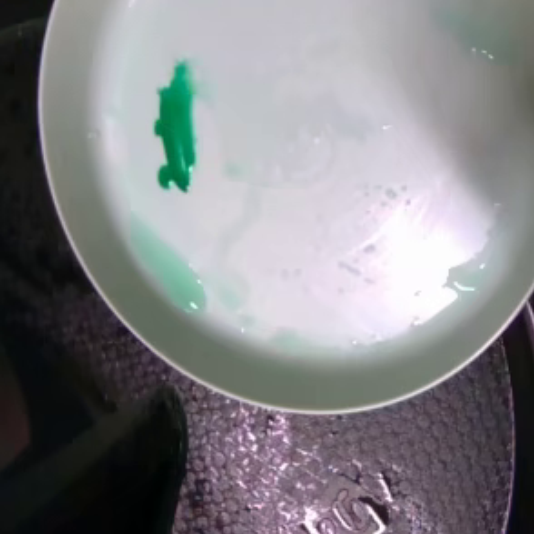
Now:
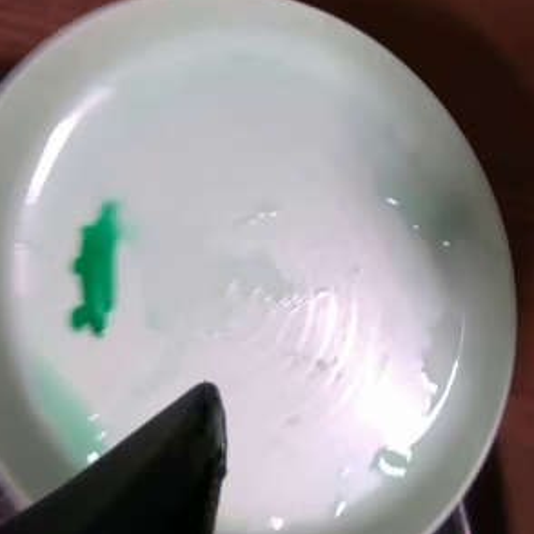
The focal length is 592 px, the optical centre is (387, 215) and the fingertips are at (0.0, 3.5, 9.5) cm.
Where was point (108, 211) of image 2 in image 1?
[181, 71]
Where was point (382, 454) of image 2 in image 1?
[454, 273]
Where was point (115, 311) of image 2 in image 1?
[196, 166]
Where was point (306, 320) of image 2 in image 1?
[373, 155]
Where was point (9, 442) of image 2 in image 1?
[122, 296]
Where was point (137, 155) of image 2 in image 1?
[202, 12]
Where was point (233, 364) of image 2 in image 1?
[309, 203]
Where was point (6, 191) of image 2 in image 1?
[87, 64]
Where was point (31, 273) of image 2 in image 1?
[119, 140]
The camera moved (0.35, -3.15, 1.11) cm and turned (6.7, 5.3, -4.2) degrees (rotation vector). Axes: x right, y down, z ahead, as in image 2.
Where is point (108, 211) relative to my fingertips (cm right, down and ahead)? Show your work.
Match in image 1: (181, 71)
Lens distortion: small
Without the rotation = (181, 71) rotated by (-6.7, -5.3, 4.2) degrees = (132, 122)
Parallax in y = 122 - 211 = -89 px
Pixels from centre = 122 - 215 = -93 px
Depth = (focal length · move down - pixels from centre · move ahead) / parallax = (592 · (-3.15) - (-93) · 1.11) / (-89) = (-1864.8 - (-103.23)) / (-89) = -1761.57 / (-89) = 19.8 cm
Right of the camera = (x - centre x) · depth / focal length = (108 - 387) · 19.8 / 592 = -9.3 cm
Down from the camera = (y - centre y) · depth / focal length = (211 - 215) · 19.8 / 592 = -0.1 cm
Offset = (right, down, depth) - fingertips = (-9.3, -0.1, 19.8) - (0.0, 3.5, 9.5) = (-9.3, -3.6, 10.3) cm
Between the fingers? no
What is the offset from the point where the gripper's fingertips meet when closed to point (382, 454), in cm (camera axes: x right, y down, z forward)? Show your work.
Match in image 1: (454, 273)
Lens distortion: small
Without the rotation = (454, 273) rotated by (-6.7, -5.3, 4.2) degrees = (393, 346)
Parallax in y = 346 - 454 = -108 px
Pixels from centre = 346 - 215 = 131 px
Depth = (focal length · move down - pixels from centre · move ahead) / parallax = (592 · (-3.15) - 131 · 1.11) / (-108) = (-1864.8 - 145.41) / (-108) = -2010.21 / (-108) = 18.6 cm
Right of the camera = (x - centre x) · depth / focal length = (382 - 387) · 18.6 / 592 = -0.2 cm
Down from the camera = (y - centre y) · depth / focal length = (454 - 215) · 18.6 / 592 = 7.5 cm
Offset = (right, down, depth) - fingertips = (-0.2, 7.5, 18.6) - (0.0, 3.5, 9.5) = (-0.2, 4.0, 9.1) cm
Between the fingers? no
